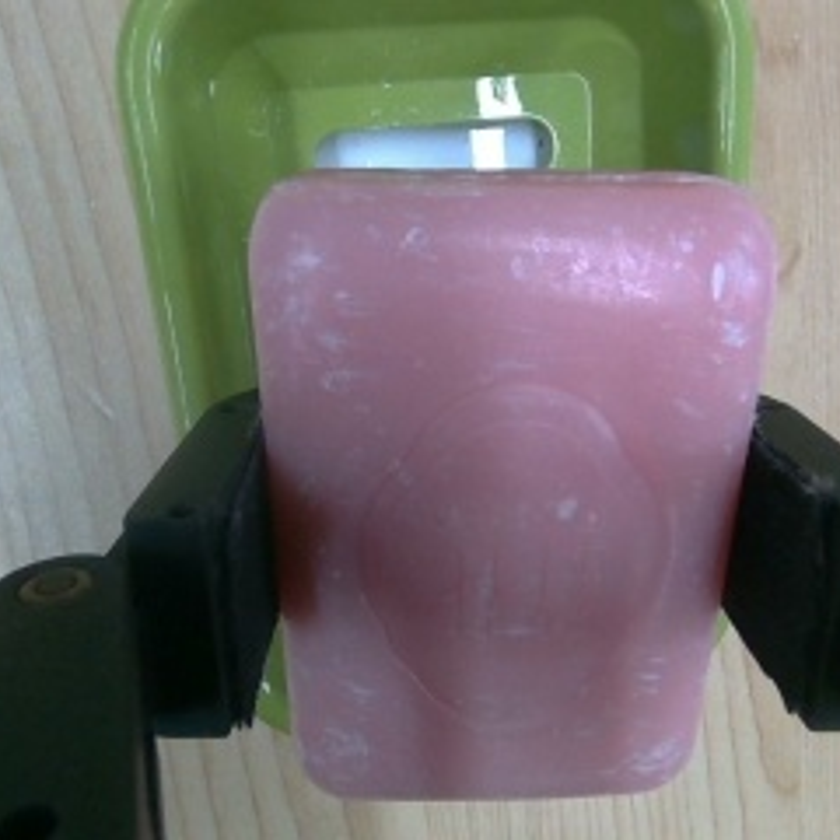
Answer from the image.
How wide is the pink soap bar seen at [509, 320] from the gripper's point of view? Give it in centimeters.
~4 cm
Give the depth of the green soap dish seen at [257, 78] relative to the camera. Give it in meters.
~0.12 m
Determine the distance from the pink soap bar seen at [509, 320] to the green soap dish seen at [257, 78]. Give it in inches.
~3 in
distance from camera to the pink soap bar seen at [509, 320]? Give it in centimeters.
~6 cm
